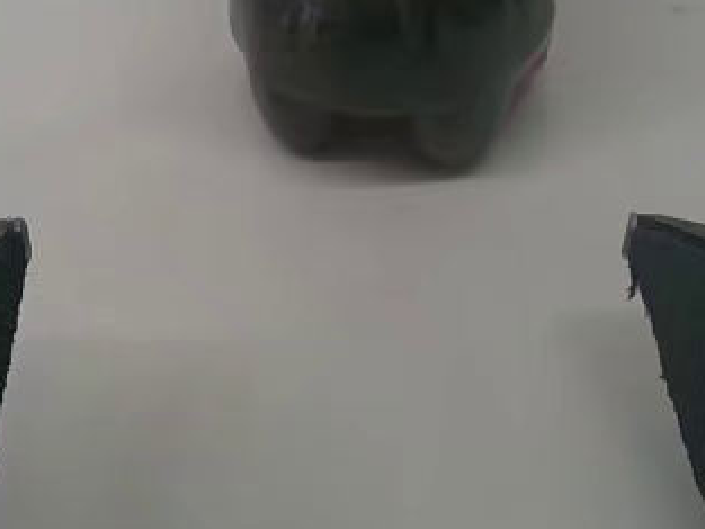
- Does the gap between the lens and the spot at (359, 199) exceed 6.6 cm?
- yes
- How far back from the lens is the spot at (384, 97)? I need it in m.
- approximately 0.137 m
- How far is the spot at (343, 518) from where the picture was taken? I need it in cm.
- approximately 10.0 cm
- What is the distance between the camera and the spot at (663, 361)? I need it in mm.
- approximately 99 mm
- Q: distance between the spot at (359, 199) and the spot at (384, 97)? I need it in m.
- approximately 0.017 m
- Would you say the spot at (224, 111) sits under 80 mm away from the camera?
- no
